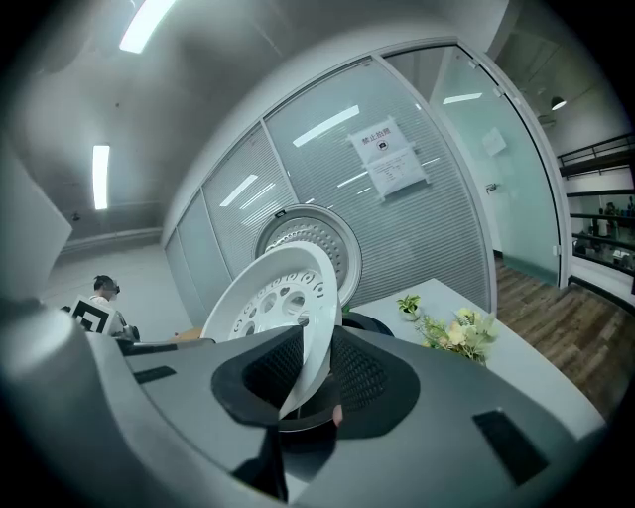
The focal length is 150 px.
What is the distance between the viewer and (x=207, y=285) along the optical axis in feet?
5.801

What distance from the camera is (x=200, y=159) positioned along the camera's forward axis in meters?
1.419

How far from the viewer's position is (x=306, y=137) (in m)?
0.945

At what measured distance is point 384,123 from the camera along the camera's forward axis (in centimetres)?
73.4

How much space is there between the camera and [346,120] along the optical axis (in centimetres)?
81.9

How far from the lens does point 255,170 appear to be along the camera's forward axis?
1154 mm

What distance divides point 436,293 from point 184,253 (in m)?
2.977

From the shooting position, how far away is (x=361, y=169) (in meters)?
0.863

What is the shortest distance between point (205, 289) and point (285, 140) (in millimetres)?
2091

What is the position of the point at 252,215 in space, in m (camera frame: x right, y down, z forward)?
(-0.568, -0.328, 1.245)

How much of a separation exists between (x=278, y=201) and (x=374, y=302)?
0.970m

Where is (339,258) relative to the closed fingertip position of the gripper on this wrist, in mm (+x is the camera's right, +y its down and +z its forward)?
(57, -41, 217)

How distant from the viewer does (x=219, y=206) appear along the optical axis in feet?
4.609

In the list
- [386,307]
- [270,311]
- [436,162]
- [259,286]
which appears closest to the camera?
[270,311]

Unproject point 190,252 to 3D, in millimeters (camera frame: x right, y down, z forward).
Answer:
(-1847, -6, 1823)

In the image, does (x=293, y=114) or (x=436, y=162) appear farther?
(x=293, y=114)

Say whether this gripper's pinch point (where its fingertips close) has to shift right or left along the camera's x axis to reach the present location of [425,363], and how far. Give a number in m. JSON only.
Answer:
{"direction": "right", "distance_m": 0.057}

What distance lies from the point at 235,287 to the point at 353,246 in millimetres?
231

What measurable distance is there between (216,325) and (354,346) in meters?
0.196

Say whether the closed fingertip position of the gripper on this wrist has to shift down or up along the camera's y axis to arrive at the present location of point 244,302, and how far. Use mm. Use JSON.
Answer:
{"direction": "down", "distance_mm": 22}

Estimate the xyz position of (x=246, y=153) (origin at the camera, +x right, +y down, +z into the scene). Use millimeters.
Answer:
(-652, -925, 1166)

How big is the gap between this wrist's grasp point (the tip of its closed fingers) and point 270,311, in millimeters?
89

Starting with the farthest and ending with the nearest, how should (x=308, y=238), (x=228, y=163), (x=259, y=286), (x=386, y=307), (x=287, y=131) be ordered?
(x=228, y=163), (x=287, y=131), (x=386, y=307), (x=308, y=238), (x=259, y=286)

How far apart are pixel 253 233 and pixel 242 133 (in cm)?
99.7

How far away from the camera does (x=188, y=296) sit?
2174 mm

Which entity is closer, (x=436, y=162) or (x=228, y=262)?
(x=436, y=162)

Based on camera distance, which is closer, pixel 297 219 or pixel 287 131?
pixel 297 219
